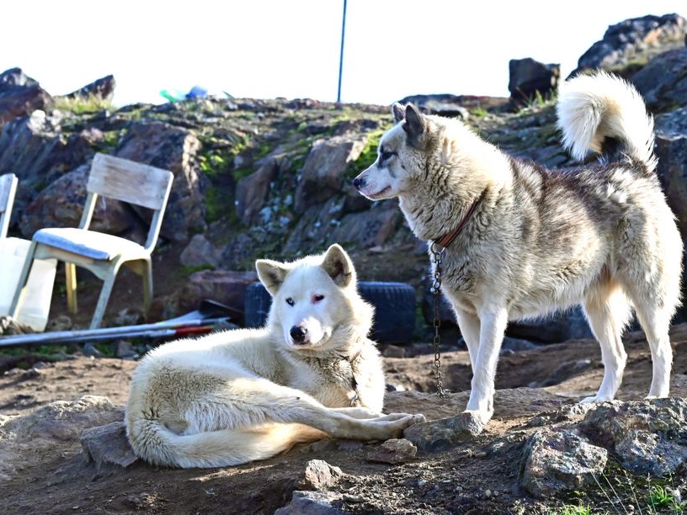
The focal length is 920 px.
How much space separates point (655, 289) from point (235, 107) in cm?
1226

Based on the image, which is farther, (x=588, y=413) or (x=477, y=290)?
(x=477, y=290)

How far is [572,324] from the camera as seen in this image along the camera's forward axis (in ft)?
29.4

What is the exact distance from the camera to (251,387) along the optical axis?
14.7 feet

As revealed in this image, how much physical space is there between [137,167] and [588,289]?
7.70 metres

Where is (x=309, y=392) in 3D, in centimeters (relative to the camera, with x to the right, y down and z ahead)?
(-18, 71, 481)

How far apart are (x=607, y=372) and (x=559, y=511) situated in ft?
8.43

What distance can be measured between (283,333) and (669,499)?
233 cm

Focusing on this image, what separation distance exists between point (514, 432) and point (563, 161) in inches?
278

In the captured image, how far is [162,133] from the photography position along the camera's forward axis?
46.7 ft

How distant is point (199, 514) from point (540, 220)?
7.87 feet

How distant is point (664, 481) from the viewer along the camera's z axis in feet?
11.0

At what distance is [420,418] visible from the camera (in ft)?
14.0

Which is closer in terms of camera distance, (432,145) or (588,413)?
(588,413)

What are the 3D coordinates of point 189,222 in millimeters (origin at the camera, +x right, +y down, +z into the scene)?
(-2207, -499, 13172)

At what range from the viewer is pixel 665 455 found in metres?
3.48

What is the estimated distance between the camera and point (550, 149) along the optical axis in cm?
1101

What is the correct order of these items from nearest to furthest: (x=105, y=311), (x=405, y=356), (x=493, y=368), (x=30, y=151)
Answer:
(x=493, y=368) < (x=405, y=356) < (x=105, y=311) < (x=30, y=151)

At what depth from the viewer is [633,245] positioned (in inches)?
207

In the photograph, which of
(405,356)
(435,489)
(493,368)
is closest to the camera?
(435,489)

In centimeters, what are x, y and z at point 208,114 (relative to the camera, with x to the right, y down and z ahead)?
(-232, -246, 1582)

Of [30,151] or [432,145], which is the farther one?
[30,151]

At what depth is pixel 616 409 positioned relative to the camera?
3648 mm
